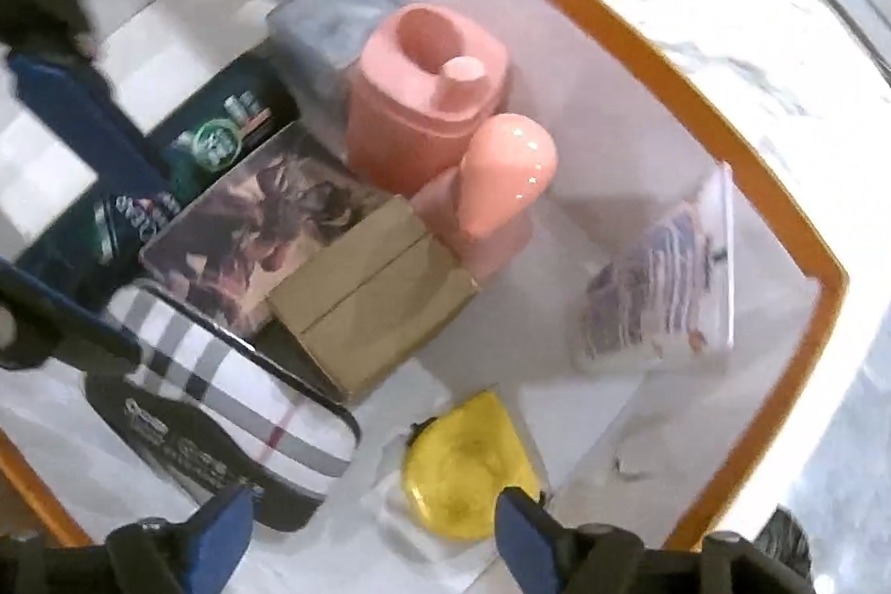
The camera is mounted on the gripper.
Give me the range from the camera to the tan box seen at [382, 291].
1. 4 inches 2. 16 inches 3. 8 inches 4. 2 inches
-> 3.
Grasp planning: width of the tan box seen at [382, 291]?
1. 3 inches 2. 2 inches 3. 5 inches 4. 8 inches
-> 2.
